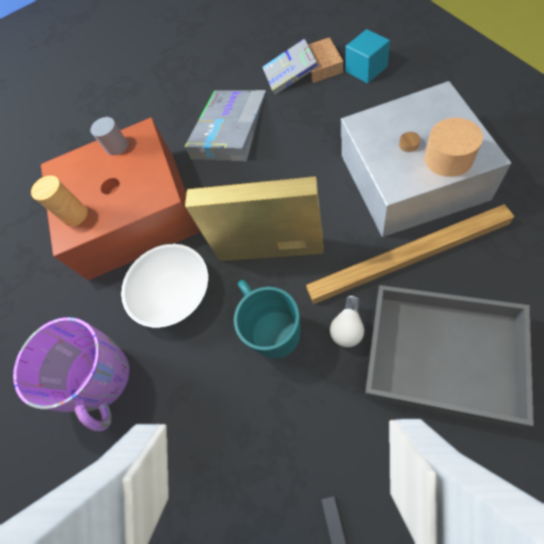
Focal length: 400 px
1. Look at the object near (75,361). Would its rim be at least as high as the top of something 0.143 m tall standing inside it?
No.
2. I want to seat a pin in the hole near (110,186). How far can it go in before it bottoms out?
0.016 m.
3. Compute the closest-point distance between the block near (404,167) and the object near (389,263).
0.020 m.
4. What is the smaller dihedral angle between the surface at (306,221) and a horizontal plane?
90°.
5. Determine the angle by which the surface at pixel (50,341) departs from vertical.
2°.
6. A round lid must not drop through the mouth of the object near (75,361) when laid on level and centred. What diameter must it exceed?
0.092 m.
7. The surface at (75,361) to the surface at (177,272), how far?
0.171 m.
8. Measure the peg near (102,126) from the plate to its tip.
0.038 m.
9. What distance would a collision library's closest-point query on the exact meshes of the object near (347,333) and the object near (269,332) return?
0.035 m.
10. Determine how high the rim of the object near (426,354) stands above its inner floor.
0.029 m.
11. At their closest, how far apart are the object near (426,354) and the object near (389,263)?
0.022 m.
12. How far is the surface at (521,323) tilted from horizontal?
88°.
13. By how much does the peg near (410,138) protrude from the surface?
0.010 m.
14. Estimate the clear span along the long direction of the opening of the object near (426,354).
0.144 m.
